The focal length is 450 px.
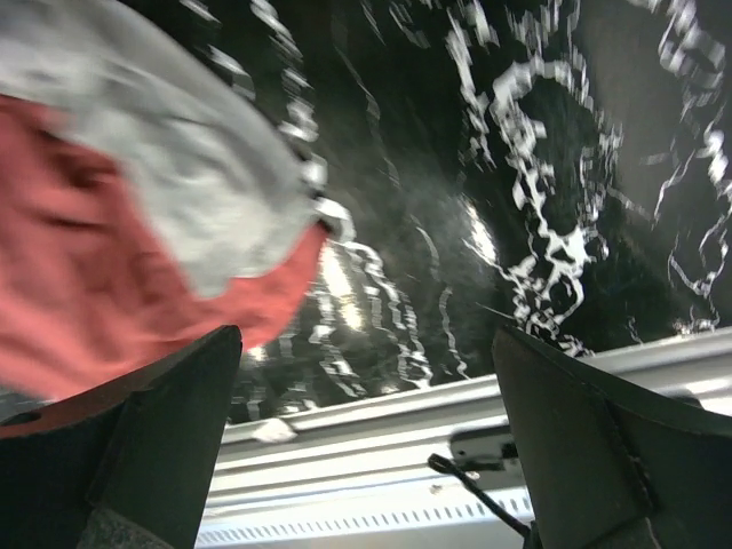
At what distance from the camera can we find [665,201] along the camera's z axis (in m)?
0.28

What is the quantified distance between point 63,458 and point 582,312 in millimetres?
329

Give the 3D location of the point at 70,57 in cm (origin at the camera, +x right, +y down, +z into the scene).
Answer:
(-16.2, -11.9, 23.8)

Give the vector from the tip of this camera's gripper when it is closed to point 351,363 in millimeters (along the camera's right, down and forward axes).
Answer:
(-14, 51, 230)

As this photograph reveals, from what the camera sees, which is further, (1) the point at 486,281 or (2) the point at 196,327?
(2) the point at 196,327

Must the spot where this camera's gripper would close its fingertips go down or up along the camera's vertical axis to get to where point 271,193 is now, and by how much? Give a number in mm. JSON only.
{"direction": "up", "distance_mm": 75}

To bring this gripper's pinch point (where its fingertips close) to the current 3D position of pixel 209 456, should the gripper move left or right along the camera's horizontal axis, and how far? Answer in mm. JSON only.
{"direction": "left", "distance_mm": 44}

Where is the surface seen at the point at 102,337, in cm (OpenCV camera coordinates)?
(-19.8, 4.3, 32.8)

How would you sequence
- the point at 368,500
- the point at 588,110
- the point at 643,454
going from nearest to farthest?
the point at 643,454
the point at 588,110
the point at 368,500

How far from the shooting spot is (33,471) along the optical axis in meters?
0.06

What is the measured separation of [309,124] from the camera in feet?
0.96

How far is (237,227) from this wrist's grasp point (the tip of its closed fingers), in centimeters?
18.1

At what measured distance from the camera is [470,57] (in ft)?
0.86

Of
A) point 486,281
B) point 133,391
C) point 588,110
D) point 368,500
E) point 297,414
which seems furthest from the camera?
point 368,500

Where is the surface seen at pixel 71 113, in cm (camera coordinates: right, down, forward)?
(-17.6, -9.7, 26.0)

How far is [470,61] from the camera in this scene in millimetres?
264

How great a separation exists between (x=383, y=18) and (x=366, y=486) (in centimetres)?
40.5

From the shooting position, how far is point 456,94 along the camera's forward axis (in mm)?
273

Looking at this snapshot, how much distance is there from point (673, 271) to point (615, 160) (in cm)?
9.1

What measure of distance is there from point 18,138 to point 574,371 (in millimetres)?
329

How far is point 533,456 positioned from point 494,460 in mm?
306

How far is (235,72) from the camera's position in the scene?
28.6 centimetres

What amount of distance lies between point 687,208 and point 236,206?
0.29 m

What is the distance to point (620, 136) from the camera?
0.27 meters

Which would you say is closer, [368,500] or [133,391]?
[133,391]

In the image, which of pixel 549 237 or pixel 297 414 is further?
pixel 297 414

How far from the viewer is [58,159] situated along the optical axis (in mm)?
284
